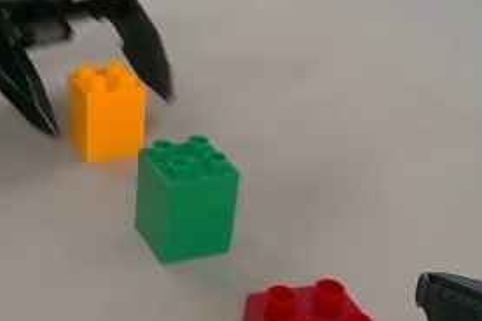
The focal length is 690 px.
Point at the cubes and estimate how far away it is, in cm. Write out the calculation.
Pixel: (187, 199)
Edges: (183, 260), (191, 136)
Span in the image = sqrt((191 - 183)^2 + (260 - 136)^2) = 124 px
True span ≈ 5.0 cm
Distance = focal length * true span / span in the image = 690 * 5.0 / 124 = 27.8 cm
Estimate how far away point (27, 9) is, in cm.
36.1
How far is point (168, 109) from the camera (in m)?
0.414
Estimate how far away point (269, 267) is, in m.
0.285
